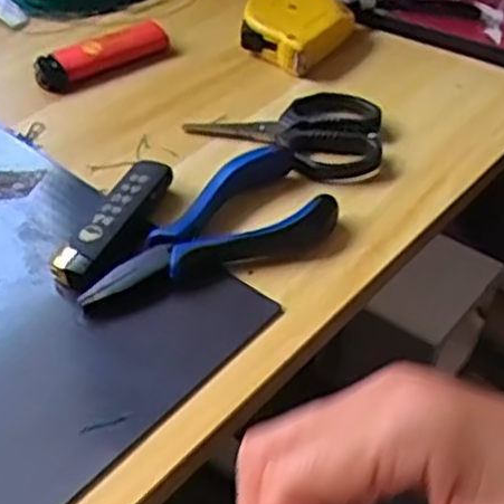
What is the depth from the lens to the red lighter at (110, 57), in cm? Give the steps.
Opposite edges: (35, 81), (166, 34)
Real size across the line of sight: about 7.6 cm
Size in the image = sqrt((166 - 35)^2 + (81 - 34)^2) = 139 px
Focal length: about 800 px
Distance = focal length * real size / size in the image = 800 * 7.6 / 139 = 43.7 cm
